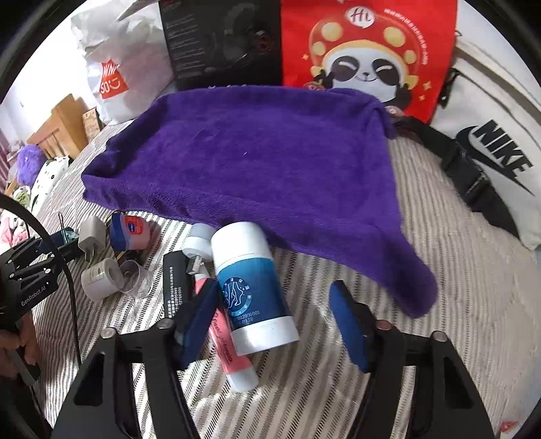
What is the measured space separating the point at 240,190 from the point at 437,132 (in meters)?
0.277

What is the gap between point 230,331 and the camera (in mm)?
110

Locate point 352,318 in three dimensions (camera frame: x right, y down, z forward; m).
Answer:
(0.033, 0.038, 0.078)

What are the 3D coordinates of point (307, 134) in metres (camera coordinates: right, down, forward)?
(0.037, -0.109, 0.217)

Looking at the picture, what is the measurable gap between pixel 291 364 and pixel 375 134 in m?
0.210

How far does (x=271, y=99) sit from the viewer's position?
0.790 feet

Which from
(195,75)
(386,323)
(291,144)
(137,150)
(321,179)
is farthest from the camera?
(195,75)

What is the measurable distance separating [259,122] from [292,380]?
0.263m

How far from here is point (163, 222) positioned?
6.60 inches

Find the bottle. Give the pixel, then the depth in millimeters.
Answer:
(252, 287), 100 millimeters

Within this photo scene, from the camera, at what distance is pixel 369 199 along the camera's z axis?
0.150 m

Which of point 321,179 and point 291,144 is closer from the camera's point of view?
point 321,179

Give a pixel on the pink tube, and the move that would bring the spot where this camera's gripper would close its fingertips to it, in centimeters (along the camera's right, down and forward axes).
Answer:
[226,344], offset (-2.9, 3.0, -2.4)

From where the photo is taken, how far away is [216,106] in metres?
0.261

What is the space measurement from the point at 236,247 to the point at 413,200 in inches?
6.72

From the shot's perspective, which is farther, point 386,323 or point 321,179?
point 321,179

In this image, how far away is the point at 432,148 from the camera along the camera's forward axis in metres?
0.209

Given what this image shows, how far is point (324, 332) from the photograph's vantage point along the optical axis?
0.384 ft

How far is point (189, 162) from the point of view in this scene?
0.203m
